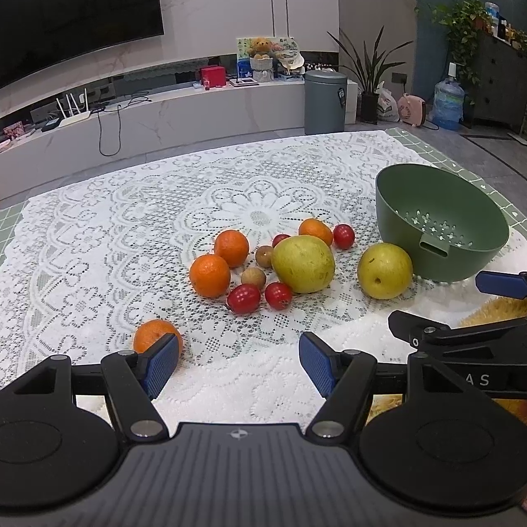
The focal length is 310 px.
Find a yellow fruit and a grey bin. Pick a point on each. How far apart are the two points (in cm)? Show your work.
Yellow fruit: pixel (302, 260), depth: about 30.7 cm
Grey bin: pixel (325, 88), depth: about 147.3 cm
Gap in the image plane: about 106.8 cm
Depth gap = 147.3 - 30.7 = 116.6 cm
Straight-line distance = sqrt(gap in the image plane^2 + depth gap^2) = sqrt(106.8^2 + 116.6^2) = 158.1 cm
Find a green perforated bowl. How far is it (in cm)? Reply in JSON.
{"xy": [449, 227], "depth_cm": 39.9}
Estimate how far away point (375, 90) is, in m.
1.797
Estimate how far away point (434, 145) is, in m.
1.688
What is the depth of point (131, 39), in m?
1.355
